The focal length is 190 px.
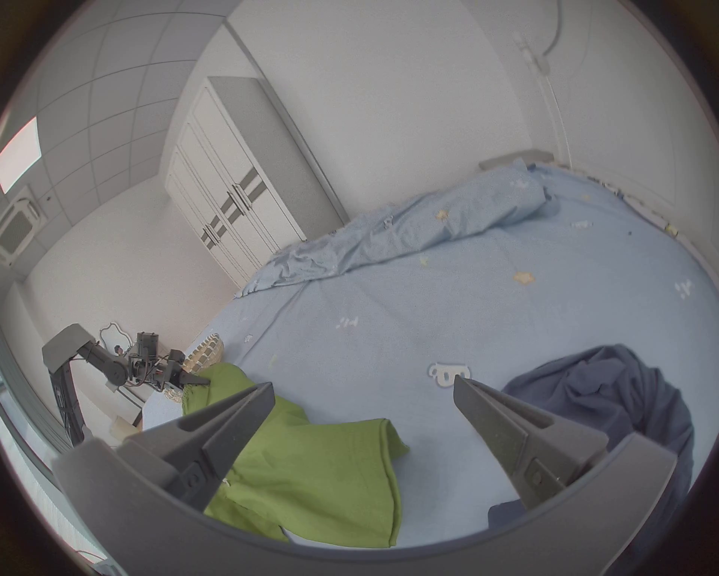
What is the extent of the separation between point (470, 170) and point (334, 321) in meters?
1.355

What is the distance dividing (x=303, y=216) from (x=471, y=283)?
4.267 ft

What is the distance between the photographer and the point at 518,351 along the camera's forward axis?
0.182 m

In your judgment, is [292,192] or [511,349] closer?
[511,349]

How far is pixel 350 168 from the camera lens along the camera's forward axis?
1.378 m

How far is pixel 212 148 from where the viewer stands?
1054 mm

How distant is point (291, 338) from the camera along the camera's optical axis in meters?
0.451

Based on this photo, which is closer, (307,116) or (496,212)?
(496,212)

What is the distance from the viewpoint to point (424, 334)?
27.8 cm

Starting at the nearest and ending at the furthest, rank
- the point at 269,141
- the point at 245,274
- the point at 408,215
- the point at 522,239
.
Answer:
the point at 522,239 < the point at 408,215 < the point at 269,141 < the point at 245,274

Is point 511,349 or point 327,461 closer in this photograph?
point 327,461

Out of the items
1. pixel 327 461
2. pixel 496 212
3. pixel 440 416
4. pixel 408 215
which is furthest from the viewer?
pixel 408 215

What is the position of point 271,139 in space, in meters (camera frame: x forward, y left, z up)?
(1.145, 0.649, 1.106)

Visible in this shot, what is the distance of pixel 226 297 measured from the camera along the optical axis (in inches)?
85.62

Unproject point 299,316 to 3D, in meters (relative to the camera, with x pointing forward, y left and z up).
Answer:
(0.525, 0.165, -0.076)

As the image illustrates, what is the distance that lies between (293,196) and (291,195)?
19 millimetres

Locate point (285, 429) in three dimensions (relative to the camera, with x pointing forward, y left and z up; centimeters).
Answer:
(16.3, 7.4, -14.3)

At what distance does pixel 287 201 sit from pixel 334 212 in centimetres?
49.4

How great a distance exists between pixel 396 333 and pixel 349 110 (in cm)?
155.7

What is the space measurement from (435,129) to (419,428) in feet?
4.955

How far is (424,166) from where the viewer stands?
1181mm

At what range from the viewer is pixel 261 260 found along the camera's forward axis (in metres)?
1.694

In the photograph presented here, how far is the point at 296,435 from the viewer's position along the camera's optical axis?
15.1 centimetres
